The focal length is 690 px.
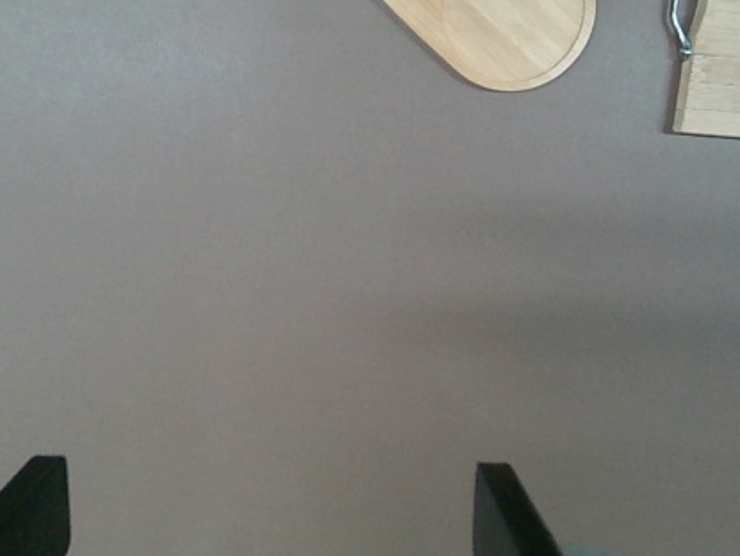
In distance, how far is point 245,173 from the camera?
1.941 feet

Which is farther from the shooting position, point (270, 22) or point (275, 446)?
point (275, 446)

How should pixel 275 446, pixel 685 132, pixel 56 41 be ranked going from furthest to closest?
pixel 275 446 > pixel 685 132 > pixel 56 41

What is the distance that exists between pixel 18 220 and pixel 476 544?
1.829ft

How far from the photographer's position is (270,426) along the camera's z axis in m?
0.647

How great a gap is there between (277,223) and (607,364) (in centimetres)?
32.7

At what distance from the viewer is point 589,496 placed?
2.241ft

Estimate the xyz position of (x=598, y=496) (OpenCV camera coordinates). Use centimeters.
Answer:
(21.5, 20.6, 68.4)

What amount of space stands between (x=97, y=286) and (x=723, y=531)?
63.5 centimetres

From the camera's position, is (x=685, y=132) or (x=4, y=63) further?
(x=685, y=132)

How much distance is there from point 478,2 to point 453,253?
0.213m

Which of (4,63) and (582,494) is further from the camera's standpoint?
(582,494)

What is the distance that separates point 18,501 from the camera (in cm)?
12.7

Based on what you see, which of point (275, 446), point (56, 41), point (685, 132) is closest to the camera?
point (56, 41)

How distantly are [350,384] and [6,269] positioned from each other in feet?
1.077

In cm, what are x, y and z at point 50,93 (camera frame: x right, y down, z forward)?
(-27.4, -15.8, 56.5)

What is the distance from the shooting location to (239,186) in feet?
1.948

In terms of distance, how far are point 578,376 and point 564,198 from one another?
16.6 centimetres

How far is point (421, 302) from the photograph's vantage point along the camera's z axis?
629 mm

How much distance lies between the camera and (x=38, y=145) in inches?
22.59

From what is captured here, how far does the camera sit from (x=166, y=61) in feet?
1.855

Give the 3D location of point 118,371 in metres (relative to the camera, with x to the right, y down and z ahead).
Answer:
(-0.232, 0.086, 0.625)

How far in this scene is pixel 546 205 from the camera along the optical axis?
615 mm
